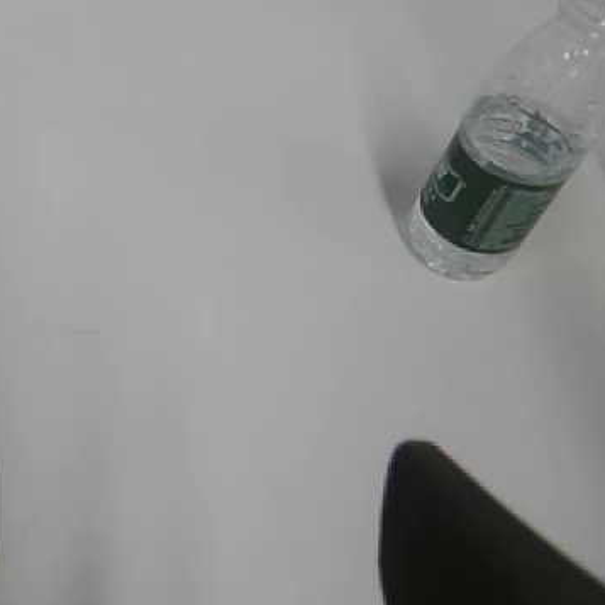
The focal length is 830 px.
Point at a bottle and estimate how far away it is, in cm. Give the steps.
Location: (504, 165)
Edges: (483, 88), (585, 156)
Size in pixels = √((585 − 483)² + (156 − 88)²) = 123 px
Real size ≈ 5.2 cm
Depth = focal length × real size / size in pixels = 830 × 5.2 / 123 = 35.1 cm
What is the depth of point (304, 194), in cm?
46.3
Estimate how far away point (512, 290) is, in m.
0.435
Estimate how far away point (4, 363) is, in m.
0.375
